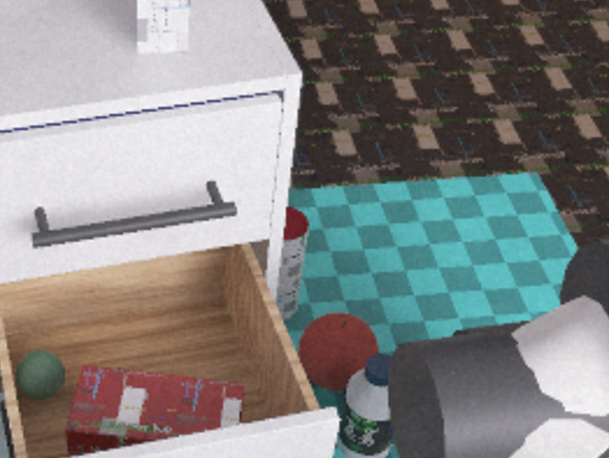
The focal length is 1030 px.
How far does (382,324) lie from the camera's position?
46.73 inches

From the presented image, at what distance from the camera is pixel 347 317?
1.086 meters

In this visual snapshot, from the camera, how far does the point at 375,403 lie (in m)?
0.983

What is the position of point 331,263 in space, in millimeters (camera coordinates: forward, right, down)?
(1252, 31, 42)

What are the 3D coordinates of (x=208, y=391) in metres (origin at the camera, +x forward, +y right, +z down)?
(0.790, -0.074, 0.126)

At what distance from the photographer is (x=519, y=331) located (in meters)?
0.725

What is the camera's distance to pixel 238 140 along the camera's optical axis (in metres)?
0.755

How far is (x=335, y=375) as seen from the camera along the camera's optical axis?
1061 millimetres

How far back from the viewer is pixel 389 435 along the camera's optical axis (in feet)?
3.350

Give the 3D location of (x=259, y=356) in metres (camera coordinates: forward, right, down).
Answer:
(0.878, -0.038, 0.109)

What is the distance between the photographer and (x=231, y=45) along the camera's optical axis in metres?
0.769

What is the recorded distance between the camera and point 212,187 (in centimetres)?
76.5
